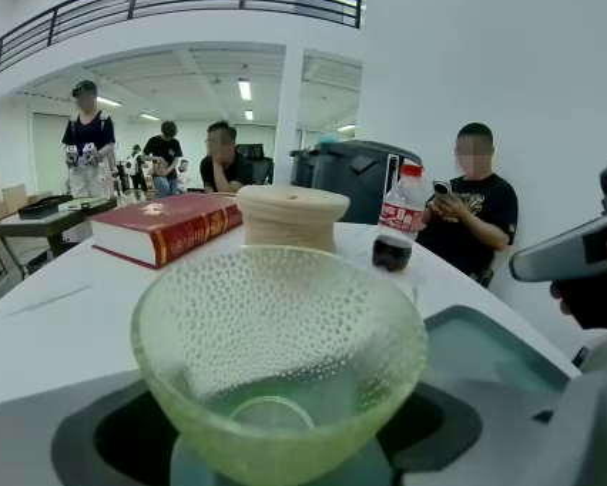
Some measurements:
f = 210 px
### I'm trying to figure out if pixel <251, 405> or pixel <164, 177> is closer to the camera. Which?
Pixel <251, 405>.

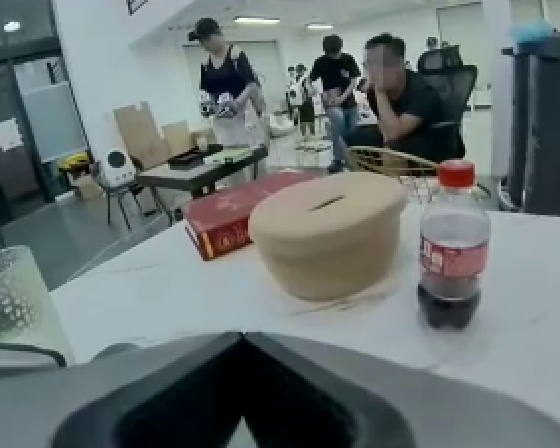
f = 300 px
### I'm trying to figure out if pixel <440, 64> or pixel <150, 66> is closer to the camera. Which?
Pixel <440, 64>.

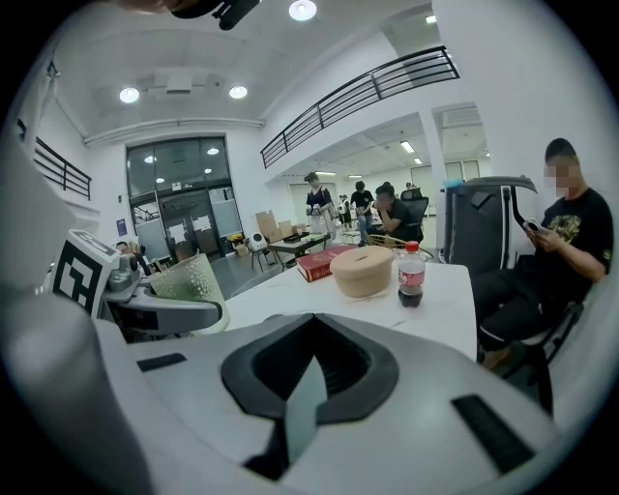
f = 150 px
### I'm trying to figure out if pixel <351, 141> or pixel <238, 201> is closer to the camera. Which?
Pixel <351, 141>.

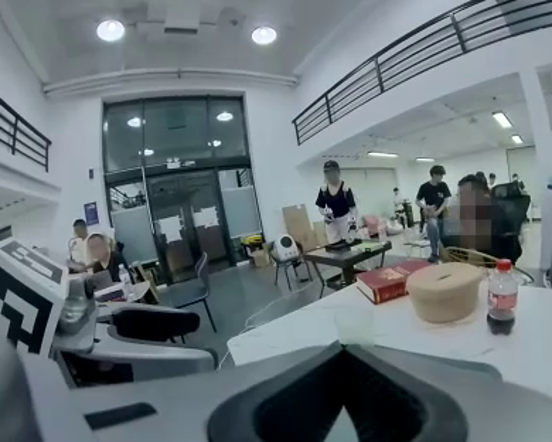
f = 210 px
### I'm trying to figure out if pixel <477, 81> or pixel <385, 70> is closer to the camera. Which?
Pixel <477, 81>.

